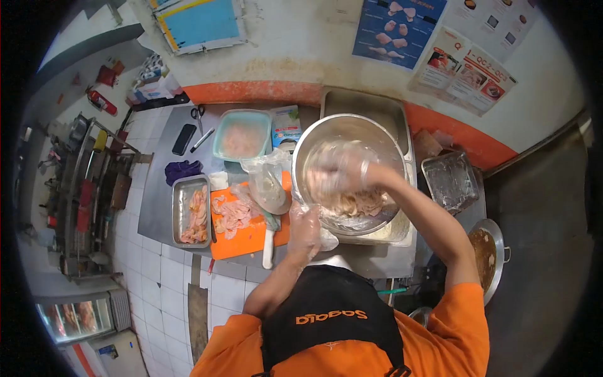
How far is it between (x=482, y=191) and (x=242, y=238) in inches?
56.24

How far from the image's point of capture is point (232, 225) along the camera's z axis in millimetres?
622

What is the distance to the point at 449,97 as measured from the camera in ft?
1.753

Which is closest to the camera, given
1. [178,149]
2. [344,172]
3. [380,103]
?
[344,172]

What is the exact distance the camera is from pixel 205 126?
72.9 centimetres

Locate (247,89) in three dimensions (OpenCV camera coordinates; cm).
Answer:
(-24.6, -40.5, 68.0)

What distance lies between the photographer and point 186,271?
1.368 m

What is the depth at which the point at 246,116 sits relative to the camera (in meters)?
0.655

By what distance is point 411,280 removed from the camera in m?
0.754

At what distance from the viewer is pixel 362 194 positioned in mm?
384

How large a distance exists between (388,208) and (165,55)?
928 mm

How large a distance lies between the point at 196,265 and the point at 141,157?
1506 mm

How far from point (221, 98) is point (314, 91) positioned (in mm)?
409

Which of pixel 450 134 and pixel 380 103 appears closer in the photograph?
pixel 380 103

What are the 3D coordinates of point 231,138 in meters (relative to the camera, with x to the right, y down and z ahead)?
(-0.285, -0.191, 0.667)

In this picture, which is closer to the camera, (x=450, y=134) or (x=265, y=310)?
(x=265, y=310)

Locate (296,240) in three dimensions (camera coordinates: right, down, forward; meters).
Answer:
(-0.020, 0.089, 0.330)

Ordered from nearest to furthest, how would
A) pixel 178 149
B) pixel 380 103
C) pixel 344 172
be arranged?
pixel 344 172, pixel 380 103, pixel 178 149

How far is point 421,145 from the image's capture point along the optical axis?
0.740m

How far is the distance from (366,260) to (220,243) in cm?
51.7

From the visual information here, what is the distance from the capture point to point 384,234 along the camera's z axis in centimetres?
61.8

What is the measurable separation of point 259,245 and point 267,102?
58.5 cm
